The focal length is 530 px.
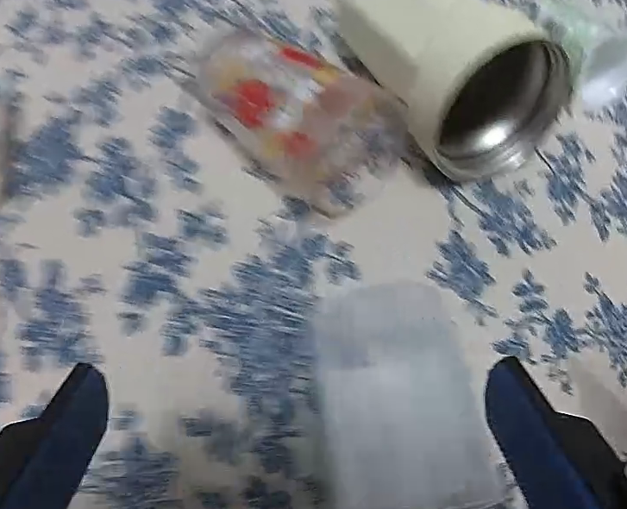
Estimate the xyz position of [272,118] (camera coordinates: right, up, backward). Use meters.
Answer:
(-0.018, 0.061, -0.232)

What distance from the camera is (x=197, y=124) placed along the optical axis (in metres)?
0.296

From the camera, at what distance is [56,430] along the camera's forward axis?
8.7 centimetres

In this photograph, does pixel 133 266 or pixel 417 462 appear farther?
pixel 133 266

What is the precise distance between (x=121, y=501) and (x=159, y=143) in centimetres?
19.1

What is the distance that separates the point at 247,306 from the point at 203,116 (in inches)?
5.07

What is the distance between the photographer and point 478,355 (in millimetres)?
224

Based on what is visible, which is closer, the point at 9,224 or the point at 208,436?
the point at 208,436

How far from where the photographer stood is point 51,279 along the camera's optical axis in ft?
0.767

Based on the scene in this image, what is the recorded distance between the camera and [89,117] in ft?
0.976

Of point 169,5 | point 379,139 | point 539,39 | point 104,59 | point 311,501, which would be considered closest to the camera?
point 311,501

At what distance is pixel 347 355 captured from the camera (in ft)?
0.730

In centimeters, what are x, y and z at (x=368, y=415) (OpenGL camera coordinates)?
(2.3, -6.5, -20.8)

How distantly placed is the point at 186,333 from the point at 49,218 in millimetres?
103

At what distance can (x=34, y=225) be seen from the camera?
9.86 inches

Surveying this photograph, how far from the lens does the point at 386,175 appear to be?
0.916 feet

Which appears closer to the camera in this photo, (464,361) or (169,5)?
(464,361)

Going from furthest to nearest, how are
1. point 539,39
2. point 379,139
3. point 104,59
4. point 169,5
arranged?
point 169,5 → point 104,59 → point 379,139 → point 539,39

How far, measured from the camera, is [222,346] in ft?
0.729

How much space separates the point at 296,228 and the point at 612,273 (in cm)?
16.9

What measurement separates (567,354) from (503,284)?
47mm

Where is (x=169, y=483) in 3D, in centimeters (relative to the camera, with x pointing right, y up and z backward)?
(-5.5, -9.0, -18.8)

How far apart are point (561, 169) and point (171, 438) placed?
0.256 m
